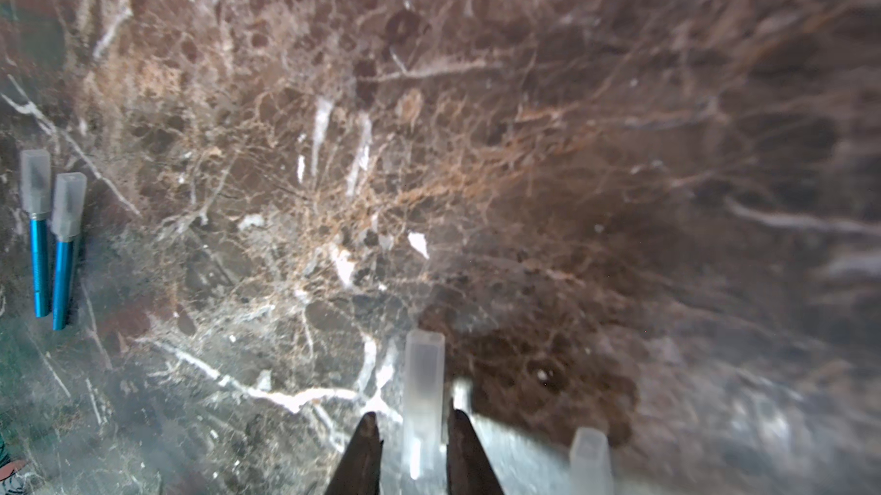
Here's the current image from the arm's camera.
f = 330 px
To center the gripper on the protective cap at 72,181, go left or right?
Left.
Looking down the gripper's axis, how far ahead of the tips is the protective cap at 72,181?
11.8 cm.
To get the protective cap at 72,181 straight ahead of the gripper, up or down in its camera view?
Up.
